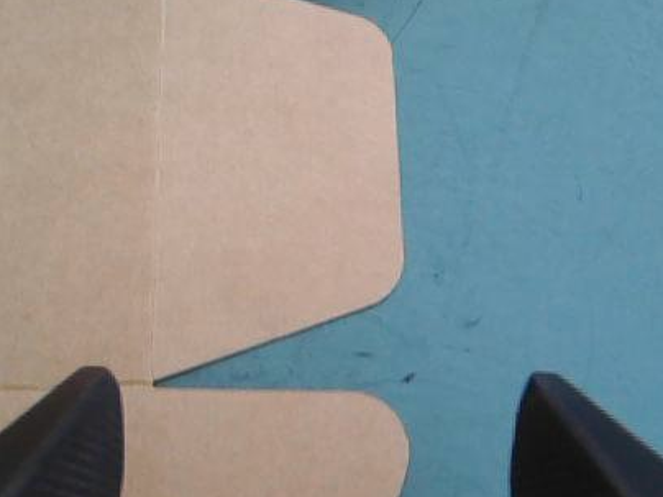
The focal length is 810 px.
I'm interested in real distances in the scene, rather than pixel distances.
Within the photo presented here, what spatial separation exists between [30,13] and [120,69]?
50 mm

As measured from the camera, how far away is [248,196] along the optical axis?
0.327 m

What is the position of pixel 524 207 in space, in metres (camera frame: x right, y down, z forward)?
(0.078, -0.017, 0.331)

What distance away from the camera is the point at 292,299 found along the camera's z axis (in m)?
0.314

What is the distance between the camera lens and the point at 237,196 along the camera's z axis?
1.072 ft

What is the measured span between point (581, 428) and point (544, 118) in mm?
262

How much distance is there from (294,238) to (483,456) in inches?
4.24

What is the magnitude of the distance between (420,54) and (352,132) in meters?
0.050

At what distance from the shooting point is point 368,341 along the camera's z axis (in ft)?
1.023

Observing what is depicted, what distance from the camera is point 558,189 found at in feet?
1.097

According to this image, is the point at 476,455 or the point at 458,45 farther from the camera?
the point at 458,45

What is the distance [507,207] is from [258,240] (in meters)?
0.102

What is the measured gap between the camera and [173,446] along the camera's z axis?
29.5cm

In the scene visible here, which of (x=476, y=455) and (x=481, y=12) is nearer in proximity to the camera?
(x=476, y=455)

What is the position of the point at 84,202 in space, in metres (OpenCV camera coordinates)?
(-0.099, -0.018, 0.323)

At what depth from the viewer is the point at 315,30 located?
354 millimetres

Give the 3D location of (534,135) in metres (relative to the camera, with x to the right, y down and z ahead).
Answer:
(0.085, -0.048, 0.343)

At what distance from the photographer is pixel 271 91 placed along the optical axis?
0.343 meters

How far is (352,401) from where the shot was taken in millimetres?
302

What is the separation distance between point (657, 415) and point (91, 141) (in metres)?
0.244
